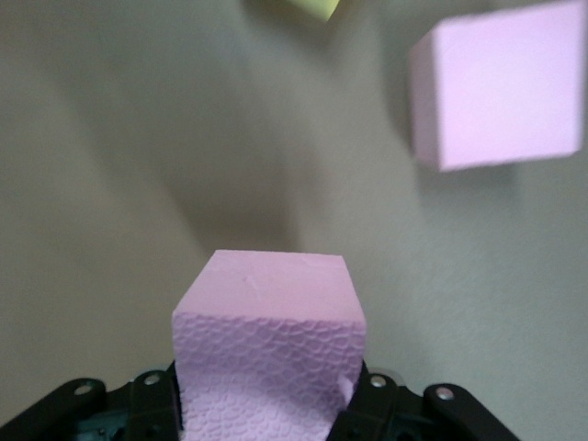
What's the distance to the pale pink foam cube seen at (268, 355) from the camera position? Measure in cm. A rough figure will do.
11 cm.

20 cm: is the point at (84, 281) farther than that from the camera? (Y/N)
Y.

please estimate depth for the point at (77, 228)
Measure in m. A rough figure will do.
0.25 m.

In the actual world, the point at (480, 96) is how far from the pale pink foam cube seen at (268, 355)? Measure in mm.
142 mm.

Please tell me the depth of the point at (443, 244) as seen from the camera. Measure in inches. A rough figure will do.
9 in.

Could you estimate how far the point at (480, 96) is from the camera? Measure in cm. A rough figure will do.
16 cm.

